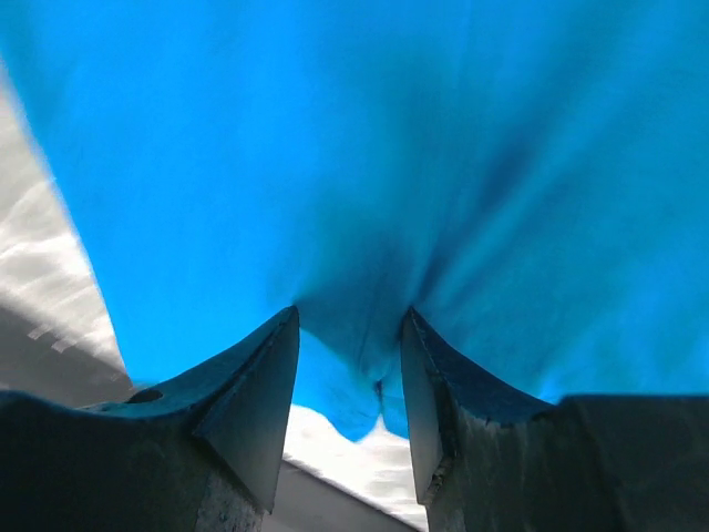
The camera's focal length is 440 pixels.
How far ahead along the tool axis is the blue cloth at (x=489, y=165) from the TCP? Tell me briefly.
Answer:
Roughly 0.7 inches ahead of the tips.
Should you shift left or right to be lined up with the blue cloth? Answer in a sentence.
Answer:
For the blue cloth, it's right.
